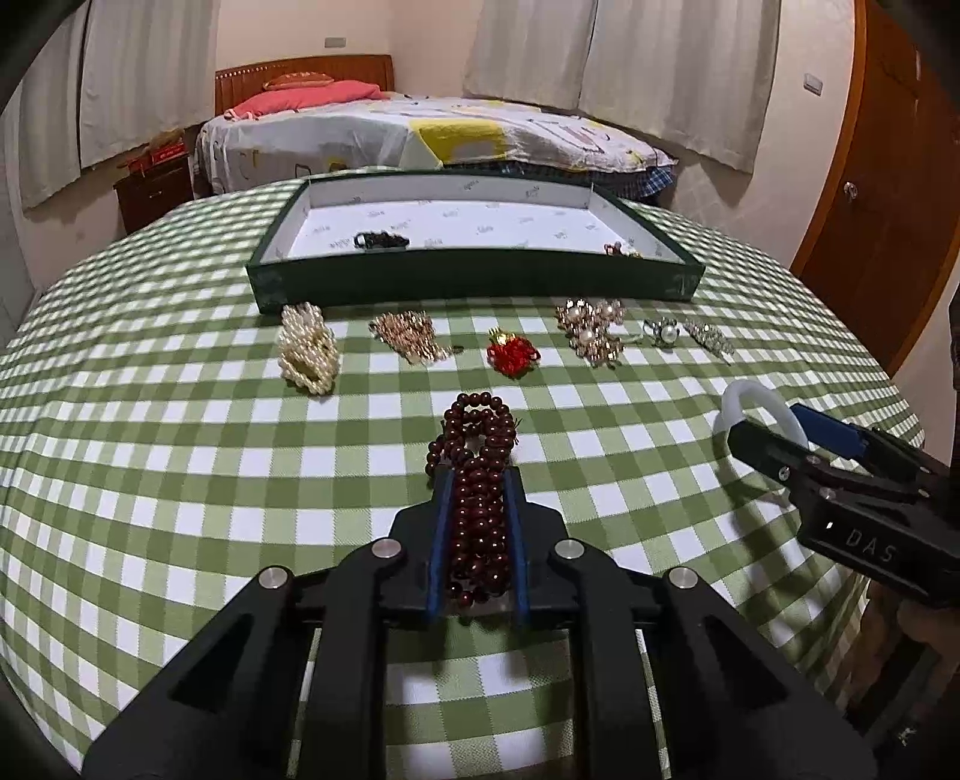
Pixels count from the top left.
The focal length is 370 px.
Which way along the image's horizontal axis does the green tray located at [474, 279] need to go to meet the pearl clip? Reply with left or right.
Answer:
left
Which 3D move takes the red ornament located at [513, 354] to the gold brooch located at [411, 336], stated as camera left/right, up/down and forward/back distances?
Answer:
left: 5 cm / up: 1 cm / forward: 1 cm
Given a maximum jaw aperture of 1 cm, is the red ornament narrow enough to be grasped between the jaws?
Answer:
no
